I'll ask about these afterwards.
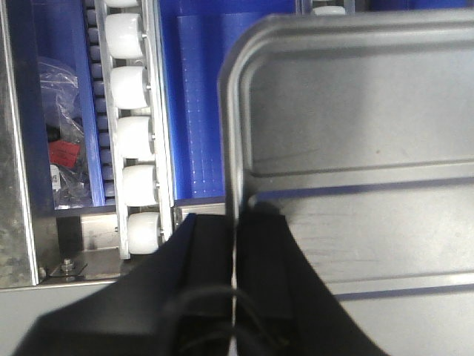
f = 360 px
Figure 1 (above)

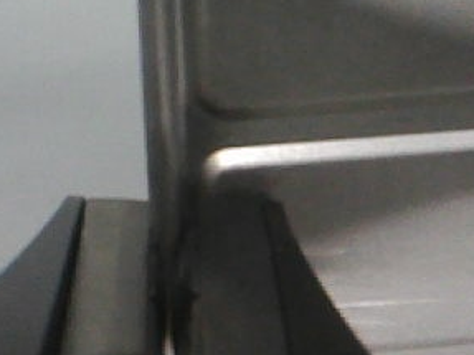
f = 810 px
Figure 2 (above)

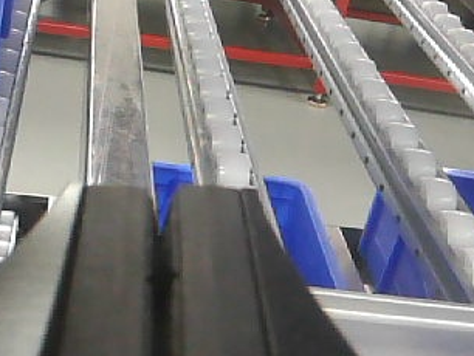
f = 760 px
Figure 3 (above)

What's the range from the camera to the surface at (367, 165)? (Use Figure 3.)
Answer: approximately 65.2 cm
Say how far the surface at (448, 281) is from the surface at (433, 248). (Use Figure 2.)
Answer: approximately 0.9 cm
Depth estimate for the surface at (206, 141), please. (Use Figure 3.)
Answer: approximately 51.8 cm
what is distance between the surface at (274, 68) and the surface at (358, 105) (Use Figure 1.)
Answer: approximately 2.9 cm
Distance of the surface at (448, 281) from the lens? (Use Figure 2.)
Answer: approximately 15.0 cm
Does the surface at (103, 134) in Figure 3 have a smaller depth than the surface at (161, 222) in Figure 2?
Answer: no
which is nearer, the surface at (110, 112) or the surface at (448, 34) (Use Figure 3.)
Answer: the surface at (110, 112)
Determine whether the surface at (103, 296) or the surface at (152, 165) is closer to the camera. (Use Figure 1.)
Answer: the surface at (103, 296)
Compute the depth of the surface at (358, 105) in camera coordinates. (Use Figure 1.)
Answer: approximately 11.3 cm
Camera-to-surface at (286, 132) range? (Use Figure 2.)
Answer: approximately 12.9 cm
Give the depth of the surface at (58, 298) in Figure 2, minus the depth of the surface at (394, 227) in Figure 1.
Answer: -4.4 cm
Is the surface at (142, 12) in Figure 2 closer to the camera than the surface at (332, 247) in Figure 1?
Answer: yes
